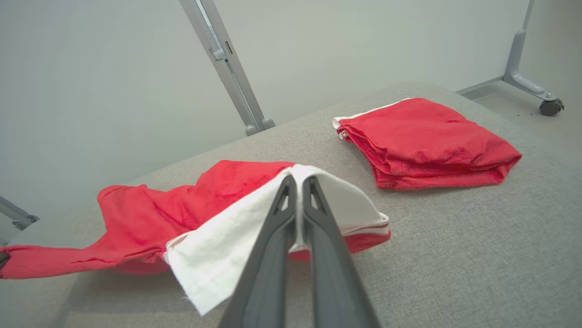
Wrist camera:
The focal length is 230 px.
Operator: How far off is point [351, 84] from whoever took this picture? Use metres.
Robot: Point [351, 84] sits about 0.671 metres away.
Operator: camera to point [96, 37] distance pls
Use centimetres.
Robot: Its depth is about 46.6 centimetres.
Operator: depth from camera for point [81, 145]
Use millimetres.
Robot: I'd say 599 millimetres.
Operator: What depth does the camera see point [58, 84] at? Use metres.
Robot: The camera is 0.503 metres from point [58, 84].
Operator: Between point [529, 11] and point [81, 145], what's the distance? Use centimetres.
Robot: Around 145.1 centimetres.
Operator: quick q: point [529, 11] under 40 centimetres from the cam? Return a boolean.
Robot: False
